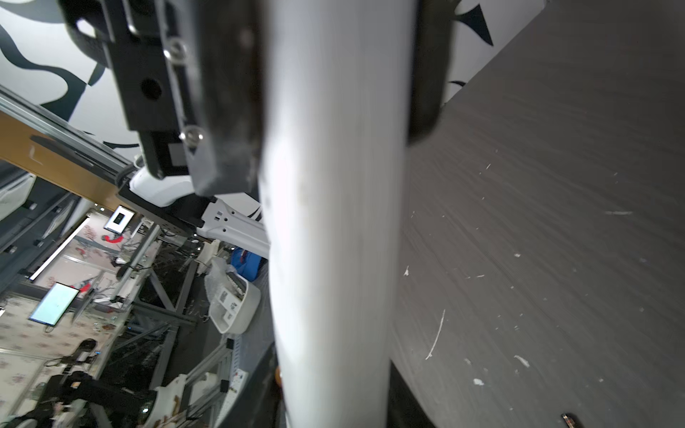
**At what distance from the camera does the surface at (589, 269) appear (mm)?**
299 millimeters.

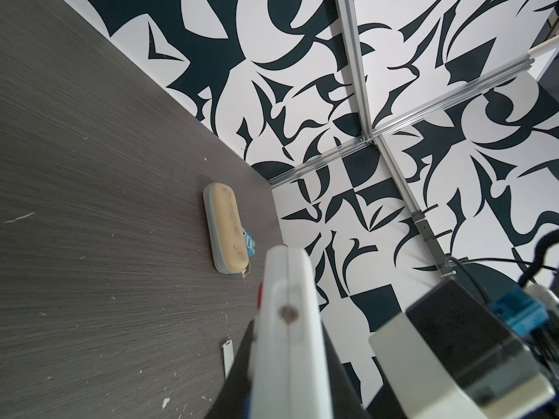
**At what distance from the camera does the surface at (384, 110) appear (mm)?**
785 millimeters.

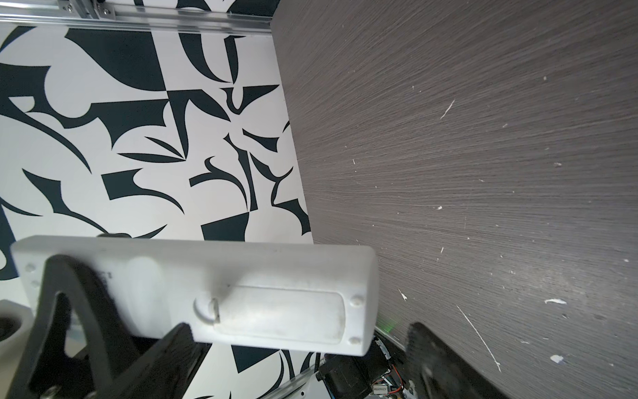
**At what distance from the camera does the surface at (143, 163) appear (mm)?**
526 millimeters.

